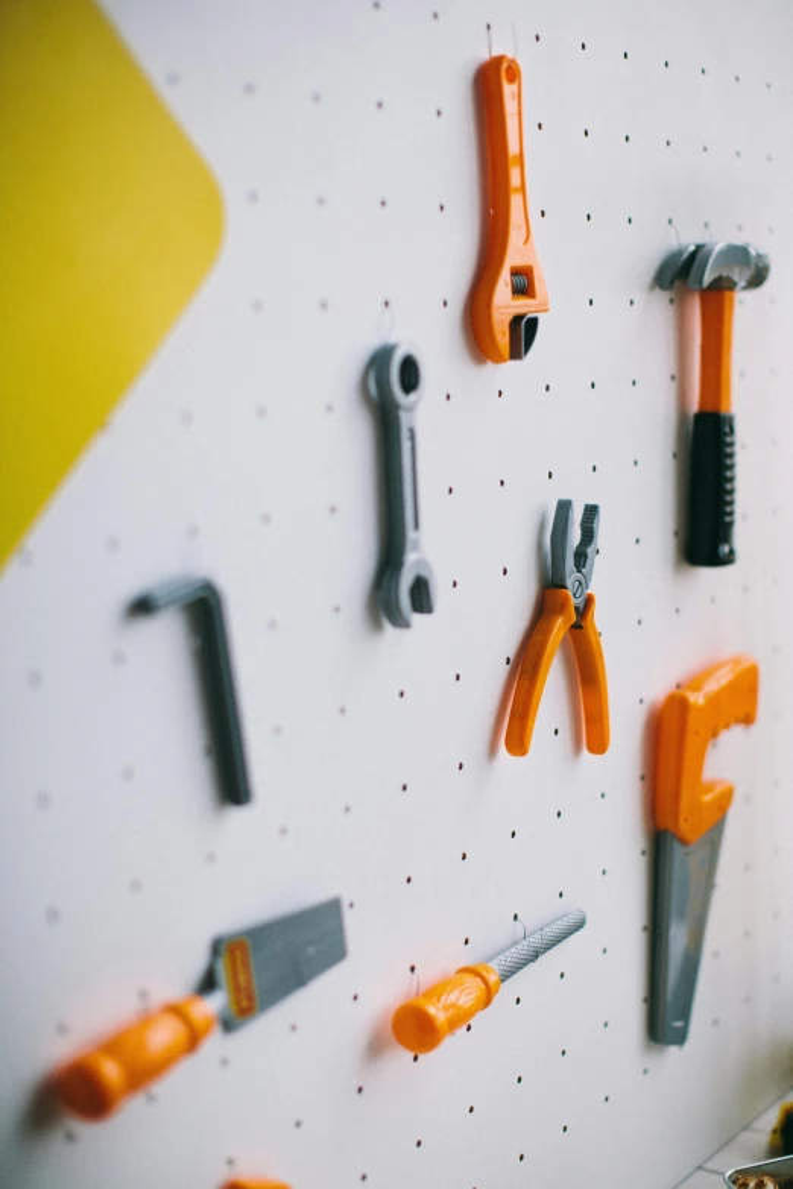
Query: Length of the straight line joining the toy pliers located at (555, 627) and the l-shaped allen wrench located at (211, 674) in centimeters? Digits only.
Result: 23.0
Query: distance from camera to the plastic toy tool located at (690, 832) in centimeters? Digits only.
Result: 112.6
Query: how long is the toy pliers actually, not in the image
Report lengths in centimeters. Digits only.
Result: 14.2
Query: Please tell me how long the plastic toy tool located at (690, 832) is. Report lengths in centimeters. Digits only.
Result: 23.7
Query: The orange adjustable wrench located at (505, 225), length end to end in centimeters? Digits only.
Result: 15.4
